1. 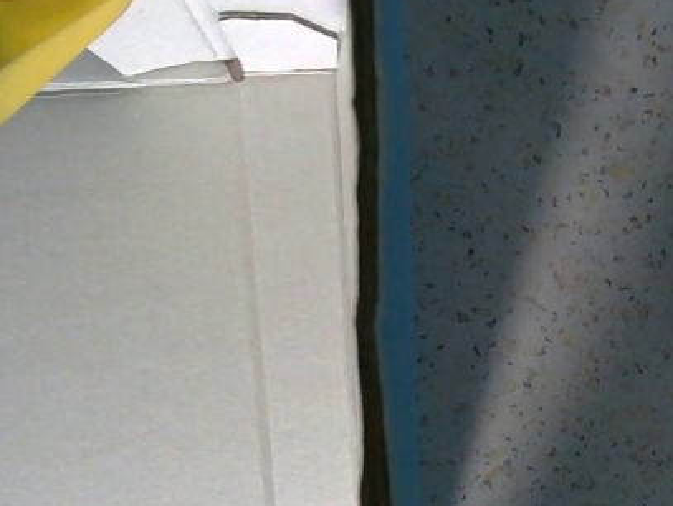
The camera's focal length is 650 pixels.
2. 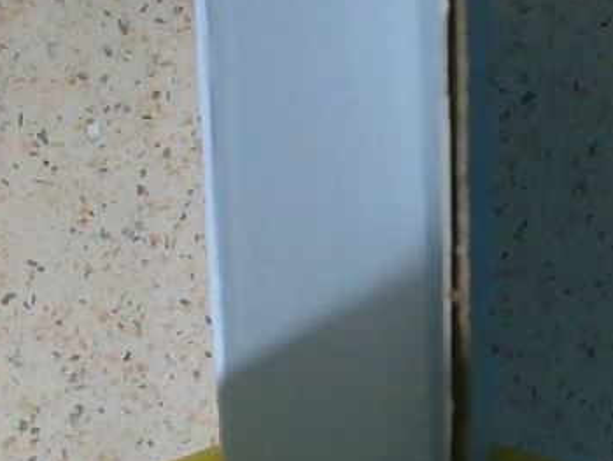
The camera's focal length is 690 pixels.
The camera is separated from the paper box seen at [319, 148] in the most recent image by 69 millimeters.
